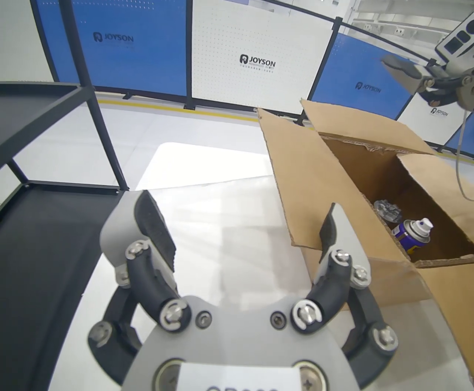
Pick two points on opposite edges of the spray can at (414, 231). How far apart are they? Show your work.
Real size ~ 4.4 cm
Opposite edges: (405, 220), (424, 245)
Size in pixels = sqrt((424 - 405)**2 + (245 - 220)**2) = 31 px
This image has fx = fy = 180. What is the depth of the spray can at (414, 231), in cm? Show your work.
Distance = focal length * real size / size in pixels = 180 * 4.4 / 31 = 25.5 cm
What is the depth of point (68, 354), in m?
0.171
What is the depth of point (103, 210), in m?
0.568
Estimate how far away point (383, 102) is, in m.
2.322
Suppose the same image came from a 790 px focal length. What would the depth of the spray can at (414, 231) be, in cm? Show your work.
Distance = focal length * real size / size in pixels = 790 * 4.4 / 31 = 112.1 cm
